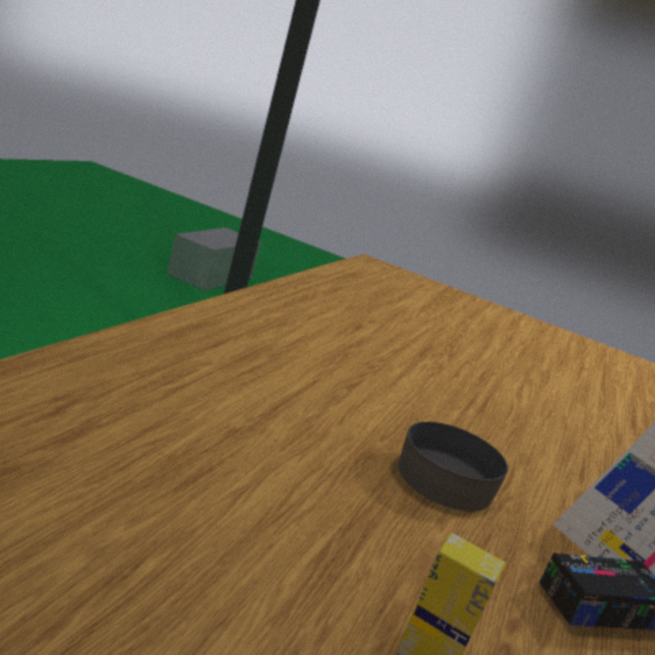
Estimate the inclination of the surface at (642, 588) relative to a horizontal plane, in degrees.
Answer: 0
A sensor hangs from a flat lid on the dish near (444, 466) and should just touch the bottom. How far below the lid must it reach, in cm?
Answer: 3.1
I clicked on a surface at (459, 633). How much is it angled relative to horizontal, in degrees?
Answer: 90
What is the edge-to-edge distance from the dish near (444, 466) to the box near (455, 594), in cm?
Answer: 17.8
